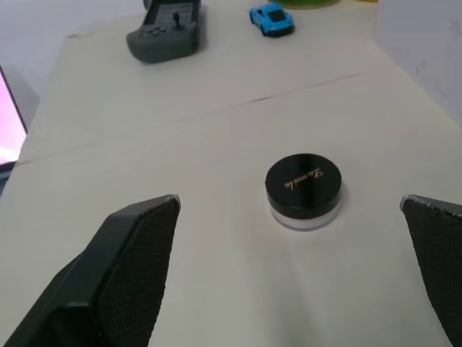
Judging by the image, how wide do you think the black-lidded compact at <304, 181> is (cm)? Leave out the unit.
4.8

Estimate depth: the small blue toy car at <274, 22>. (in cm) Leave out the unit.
44.5

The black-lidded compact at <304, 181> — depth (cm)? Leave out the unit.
22.5

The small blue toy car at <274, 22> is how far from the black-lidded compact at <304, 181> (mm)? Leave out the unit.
305

